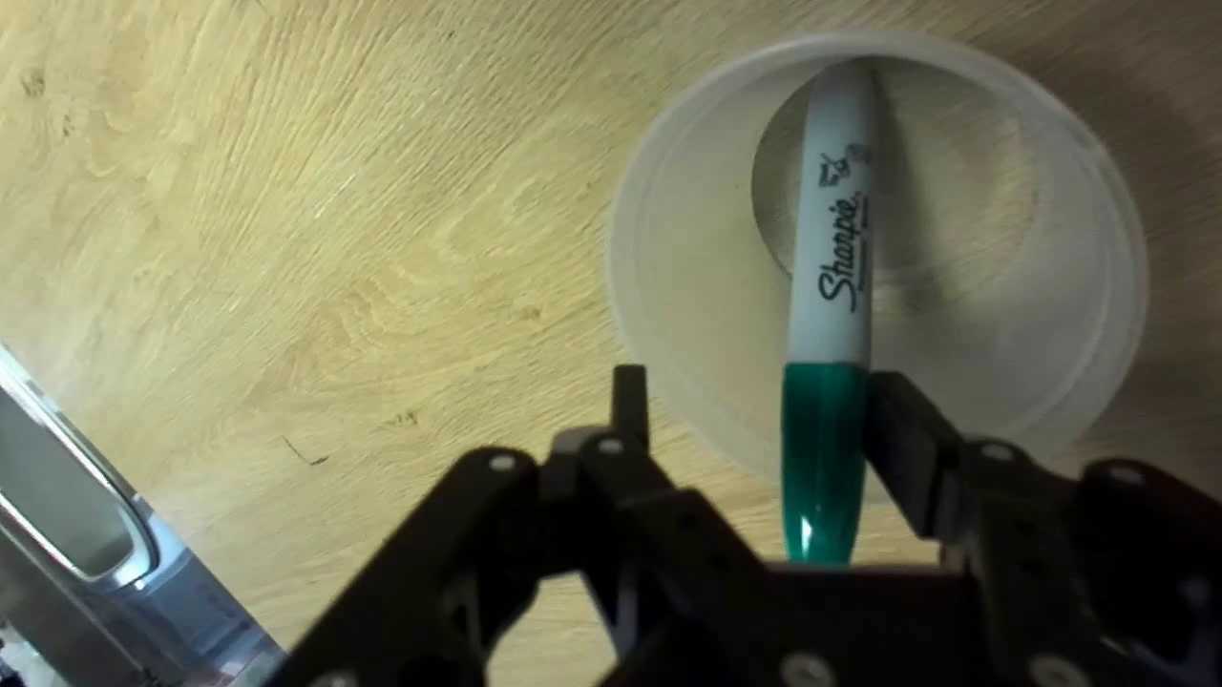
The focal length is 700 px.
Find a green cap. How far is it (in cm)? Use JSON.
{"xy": [824, 446], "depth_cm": 16.0}
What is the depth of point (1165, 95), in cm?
17.4
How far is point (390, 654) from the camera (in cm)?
7.8
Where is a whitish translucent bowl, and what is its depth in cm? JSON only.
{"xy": [701, 305], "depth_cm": 20.0}
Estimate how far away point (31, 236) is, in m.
0.472
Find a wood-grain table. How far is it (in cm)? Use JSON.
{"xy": [383, 239], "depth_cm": 32.3}
